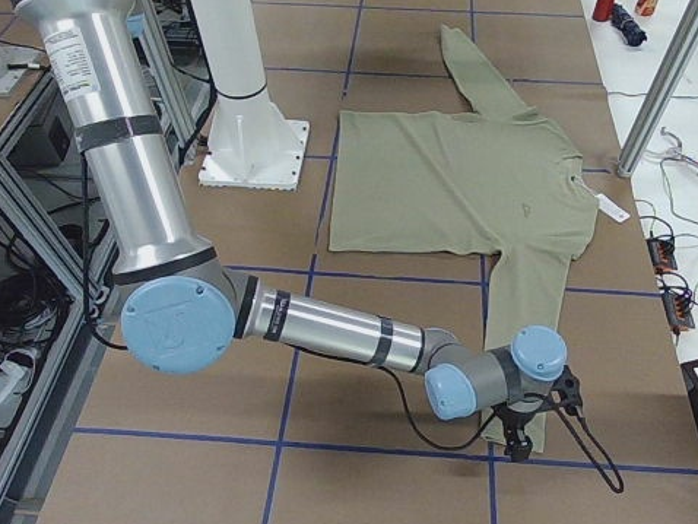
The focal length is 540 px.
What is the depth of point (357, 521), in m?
0.942
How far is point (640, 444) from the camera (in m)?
1.021
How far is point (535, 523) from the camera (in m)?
0.939
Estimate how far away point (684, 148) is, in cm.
165.3
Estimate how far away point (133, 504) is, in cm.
95.8
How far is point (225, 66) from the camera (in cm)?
120.3
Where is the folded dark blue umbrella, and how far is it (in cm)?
(621, 18), 204.0 cm
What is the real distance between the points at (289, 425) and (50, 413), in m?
1.347
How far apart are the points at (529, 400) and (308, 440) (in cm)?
44.3
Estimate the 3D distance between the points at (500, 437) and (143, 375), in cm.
72.3
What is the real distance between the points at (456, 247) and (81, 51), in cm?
90.3
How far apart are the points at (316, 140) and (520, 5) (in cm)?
103.7
